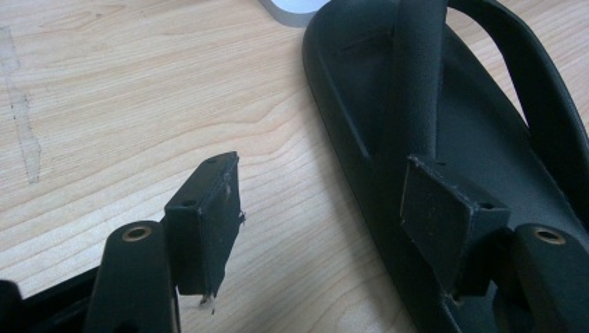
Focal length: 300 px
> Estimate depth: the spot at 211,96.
19.5 centimetres.
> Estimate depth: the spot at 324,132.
18.5 centimetres.
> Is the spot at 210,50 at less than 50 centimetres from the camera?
Yes.
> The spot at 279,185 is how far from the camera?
16.4 centimetres.
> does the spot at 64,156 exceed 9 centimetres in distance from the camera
Yes.
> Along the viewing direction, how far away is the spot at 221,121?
18.5 centimetres.
